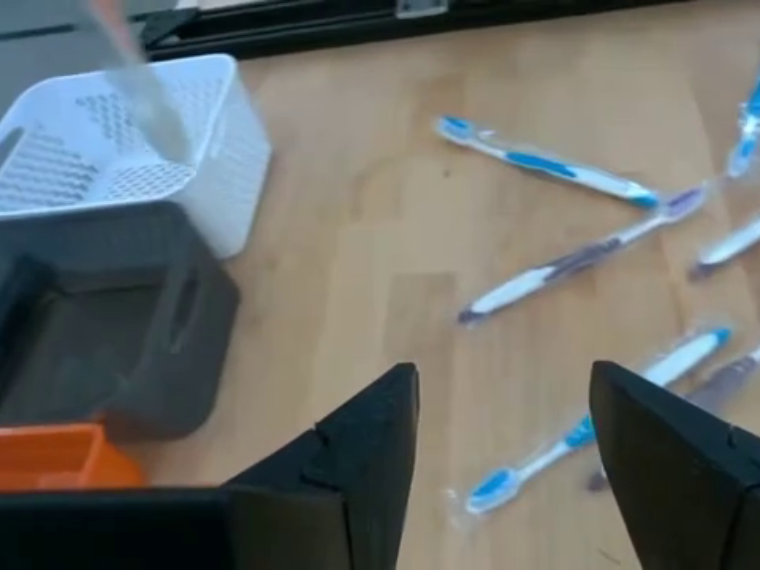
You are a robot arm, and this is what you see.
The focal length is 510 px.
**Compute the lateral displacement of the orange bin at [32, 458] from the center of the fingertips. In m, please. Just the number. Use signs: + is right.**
-0.269

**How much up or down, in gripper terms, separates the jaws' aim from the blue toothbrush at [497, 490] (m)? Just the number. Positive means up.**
-0.140

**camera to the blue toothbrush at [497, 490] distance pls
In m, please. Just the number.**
0.276

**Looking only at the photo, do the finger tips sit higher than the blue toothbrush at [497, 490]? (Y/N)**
Y.

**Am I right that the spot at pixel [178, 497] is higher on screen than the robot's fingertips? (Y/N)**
N.

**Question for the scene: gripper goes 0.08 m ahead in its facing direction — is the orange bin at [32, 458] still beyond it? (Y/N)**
Y.

